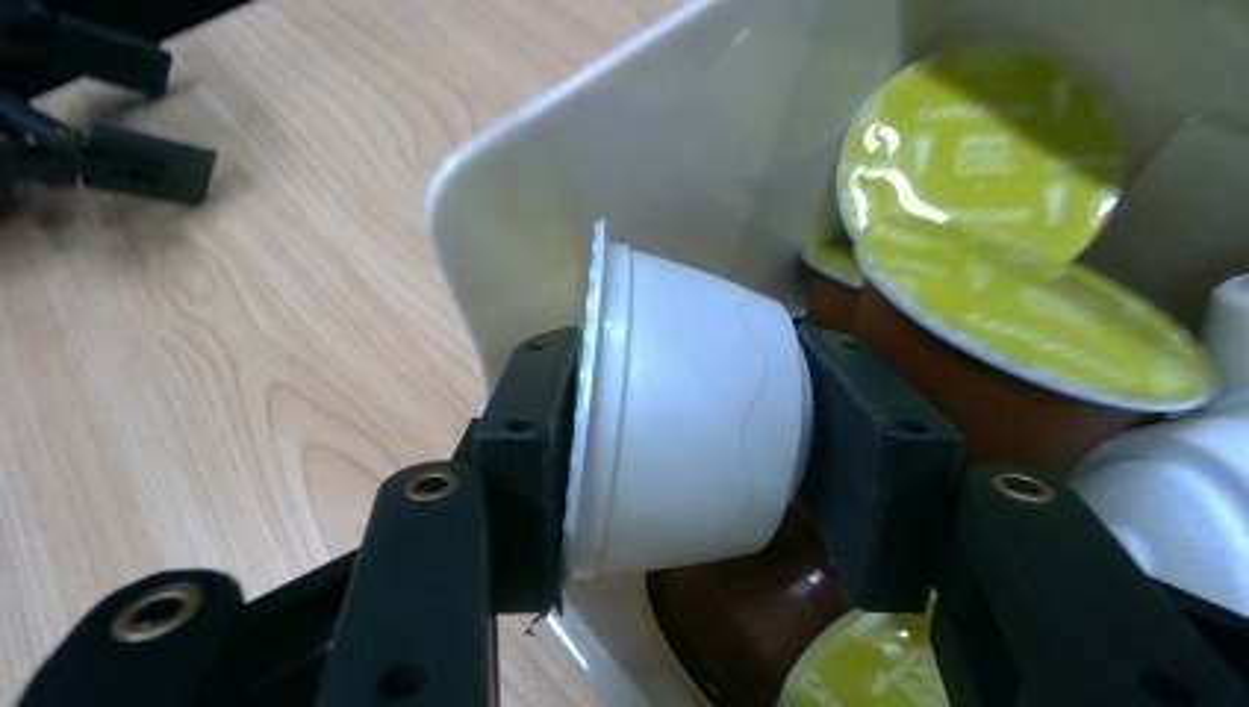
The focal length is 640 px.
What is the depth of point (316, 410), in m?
0.199
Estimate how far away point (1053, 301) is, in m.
0.097
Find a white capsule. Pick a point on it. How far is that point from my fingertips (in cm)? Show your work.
Where the fingertips would meet: at (674, 390), depth ≈ 11.2 cm
White capsule: at (684, 413), depth ≈ 7.9 cm
Ahead = object depth - fingertip depth = 7.9 - 11.2 = -3.3 cm
Right of the fingertips ≈ -0.1 cm
Down from the fingertips ≈ 0.1 cm
Total distance = √(ahead² + right² + down²) = √((-3.3)² + (-0.1)² + 0.1²) = 3.3 cm
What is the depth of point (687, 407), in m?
0.080
